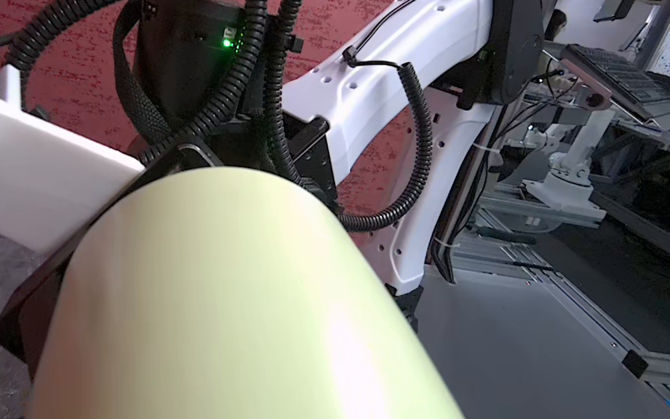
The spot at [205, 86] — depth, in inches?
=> The spot at [205, 86] has a depth from the camera of 7.7 in.
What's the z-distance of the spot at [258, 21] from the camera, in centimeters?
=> Along the camera's viewing axis, the spot at [258, 21] is 19.0 cm out.
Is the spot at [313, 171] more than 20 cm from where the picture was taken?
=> yes
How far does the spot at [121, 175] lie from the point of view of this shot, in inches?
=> The range from the camera to the spot at [121, 175] is 5.5 in.
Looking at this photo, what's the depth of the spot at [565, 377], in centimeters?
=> Measured from the camera, the spot at [565, 377] is 74.6 cm away.
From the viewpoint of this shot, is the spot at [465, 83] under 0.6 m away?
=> yes
